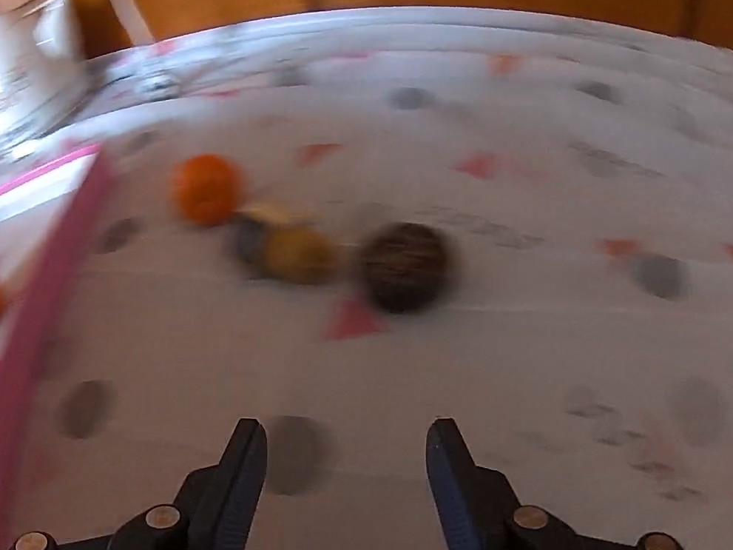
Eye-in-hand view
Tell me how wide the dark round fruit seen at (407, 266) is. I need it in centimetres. about 4.2 cm
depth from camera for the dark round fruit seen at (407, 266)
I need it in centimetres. about 18.1 cm
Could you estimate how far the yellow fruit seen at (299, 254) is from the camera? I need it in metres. about 0.194 m
